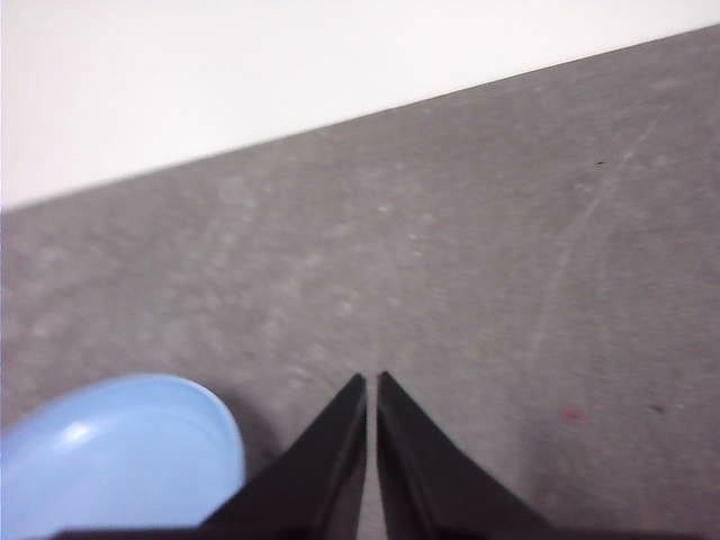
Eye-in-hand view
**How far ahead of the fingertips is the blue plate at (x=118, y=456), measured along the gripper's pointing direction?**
131 mm

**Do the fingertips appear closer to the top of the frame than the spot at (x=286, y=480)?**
Yes

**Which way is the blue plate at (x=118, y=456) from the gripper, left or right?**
Left

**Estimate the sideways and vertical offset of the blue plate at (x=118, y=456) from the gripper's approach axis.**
Left by 145 mm; down by 135 mm

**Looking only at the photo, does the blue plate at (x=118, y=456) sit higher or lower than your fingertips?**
Lower

